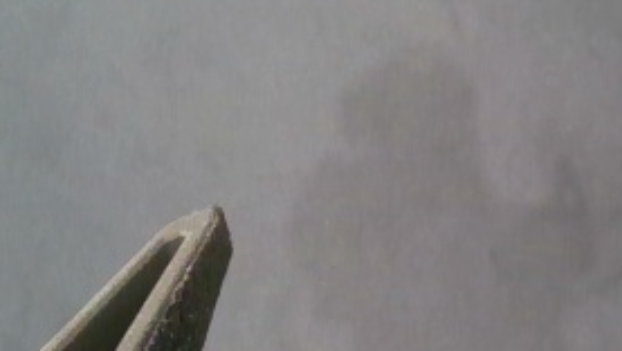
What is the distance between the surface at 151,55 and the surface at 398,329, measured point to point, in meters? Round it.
0.18 m

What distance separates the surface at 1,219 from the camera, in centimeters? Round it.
37 cm

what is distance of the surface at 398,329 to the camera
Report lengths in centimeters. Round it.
31 cm

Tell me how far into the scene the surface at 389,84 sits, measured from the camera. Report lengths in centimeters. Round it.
35 cm

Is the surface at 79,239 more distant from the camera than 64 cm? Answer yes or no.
no

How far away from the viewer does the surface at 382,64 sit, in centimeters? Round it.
35 cm

